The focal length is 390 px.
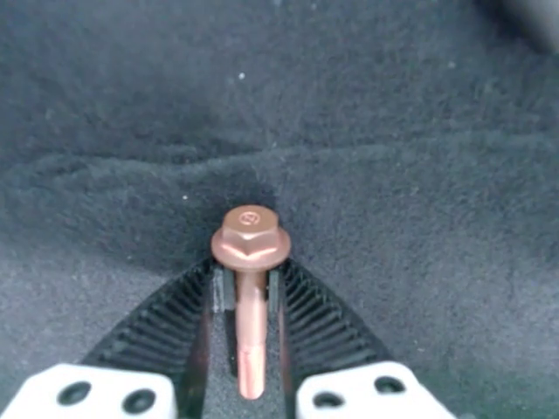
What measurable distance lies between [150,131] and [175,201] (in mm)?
20

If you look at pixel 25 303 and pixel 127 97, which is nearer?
pixel 127 97

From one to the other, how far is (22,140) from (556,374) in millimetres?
187

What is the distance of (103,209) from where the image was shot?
0.111 meters

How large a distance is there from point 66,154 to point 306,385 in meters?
0.083

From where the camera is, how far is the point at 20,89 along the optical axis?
96 millimetres

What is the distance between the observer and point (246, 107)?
98 mm

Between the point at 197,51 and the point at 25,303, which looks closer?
the point at 197,51

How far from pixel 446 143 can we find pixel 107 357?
0.308 feet

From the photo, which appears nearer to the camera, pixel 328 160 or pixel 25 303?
pixel 328 160

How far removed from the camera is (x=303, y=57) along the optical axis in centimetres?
9.3

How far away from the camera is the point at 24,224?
11.4 cm

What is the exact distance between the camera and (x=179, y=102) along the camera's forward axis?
9.8 centimetres

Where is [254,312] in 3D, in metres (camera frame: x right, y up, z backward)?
(-0.008, -0.031, -0.117)

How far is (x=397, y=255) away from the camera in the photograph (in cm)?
11.8

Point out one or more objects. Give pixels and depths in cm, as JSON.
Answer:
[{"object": "bolt", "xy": [251, 240], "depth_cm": 10.6}]

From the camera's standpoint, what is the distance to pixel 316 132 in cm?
10.1

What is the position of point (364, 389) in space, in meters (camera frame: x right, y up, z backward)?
(0.015, -0.033, -0.072)
